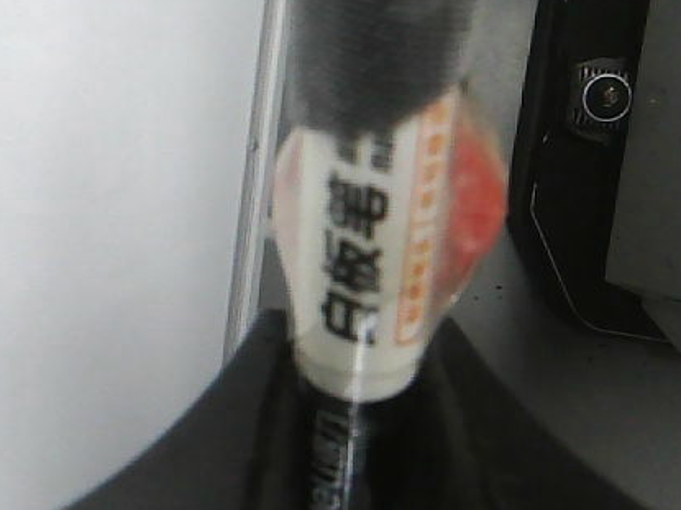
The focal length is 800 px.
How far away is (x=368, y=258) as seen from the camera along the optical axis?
9.7 cm

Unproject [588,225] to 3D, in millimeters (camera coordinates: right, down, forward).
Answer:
(275, -33, 888)

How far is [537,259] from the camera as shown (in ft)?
3.167

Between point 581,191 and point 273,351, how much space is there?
2.729 feet

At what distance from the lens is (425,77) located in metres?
0.089

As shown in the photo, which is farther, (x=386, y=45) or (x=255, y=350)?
(x=255, y=350)

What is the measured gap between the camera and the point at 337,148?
92mm

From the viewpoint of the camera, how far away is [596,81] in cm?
82.6

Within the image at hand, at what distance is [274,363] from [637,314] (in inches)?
33.82

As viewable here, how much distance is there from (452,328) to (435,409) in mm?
18

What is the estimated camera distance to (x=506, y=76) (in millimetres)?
996

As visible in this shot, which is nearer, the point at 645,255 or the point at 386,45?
the point at 386,45

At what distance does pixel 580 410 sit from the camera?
105.1cm

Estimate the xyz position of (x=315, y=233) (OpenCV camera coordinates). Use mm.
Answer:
(-3, -3, 98)

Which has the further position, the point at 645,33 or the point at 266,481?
the point at 645,33

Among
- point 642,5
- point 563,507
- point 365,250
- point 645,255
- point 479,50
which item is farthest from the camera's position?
point 479,50

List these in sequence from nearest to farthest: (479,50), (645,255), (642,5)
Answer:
(645,255), (642,5), (479,50)

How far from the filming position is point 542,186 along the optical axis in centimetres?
91.5

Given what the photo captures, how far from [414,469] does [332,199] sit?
0.039 metres

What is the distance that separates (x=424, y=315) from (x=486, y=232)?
0.016m

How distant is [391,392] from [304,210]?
2.7 centimetres

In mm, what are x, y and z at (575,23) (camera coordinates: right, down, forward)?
(264, -260, 885)

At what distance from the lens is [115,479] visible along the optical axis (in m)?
0.078
